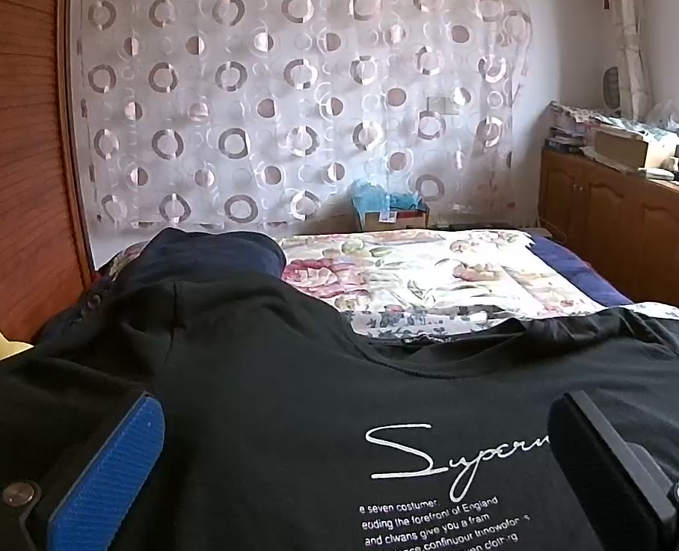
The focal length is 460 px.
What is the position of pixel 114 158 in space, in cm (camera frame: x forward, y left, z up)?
(193.7, 105.2, 54.2)

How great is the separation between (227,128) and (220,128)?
1.33 inches

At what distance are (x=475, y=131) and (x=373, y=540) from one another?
2089mm

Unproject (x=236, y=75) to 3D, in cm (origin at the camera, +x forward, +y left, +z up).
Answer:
(186.3, 45.5, 87.3)

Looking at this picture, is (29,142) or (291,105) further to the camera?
(291,105)

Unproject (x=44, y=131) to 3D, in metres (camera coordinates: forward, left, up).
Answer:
(0.946, 0.739, 0.355)

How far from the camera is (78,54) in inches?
67.81

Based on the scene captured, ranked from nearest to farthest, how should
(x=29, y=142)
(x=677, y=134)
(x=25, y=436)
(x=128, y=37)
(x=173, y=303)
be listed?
(x=25, y=436) < (x=173, y=303) < (x=29, y=142) < (x=677, y=134) < (x=128, y=37)

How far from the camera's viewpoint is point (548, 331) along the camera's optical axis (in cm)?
39.8

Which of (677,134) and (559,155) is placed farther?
(559,155)

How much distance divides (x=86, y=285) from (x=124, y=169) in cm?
98.1

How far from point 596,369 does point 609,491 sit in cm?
33.6

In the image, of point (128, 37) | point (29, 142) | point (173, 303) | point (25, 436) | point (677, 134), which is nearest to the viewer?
point (25, 436)

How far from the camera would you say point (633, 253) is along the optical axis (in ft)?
5.006

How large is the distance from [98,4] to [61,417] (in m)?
2.154

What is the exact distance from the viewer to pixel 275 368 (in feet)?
1.017

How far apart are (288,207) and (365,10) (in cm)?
97.1

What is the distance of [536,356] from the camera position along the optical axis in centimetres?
38.8

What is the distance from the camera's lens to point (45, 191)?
979mm

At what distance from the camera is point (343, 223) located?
2.162 m

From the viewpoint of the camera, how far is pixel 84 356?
0.957 ft

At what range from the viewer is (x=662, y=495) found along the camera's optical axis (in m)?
0.061
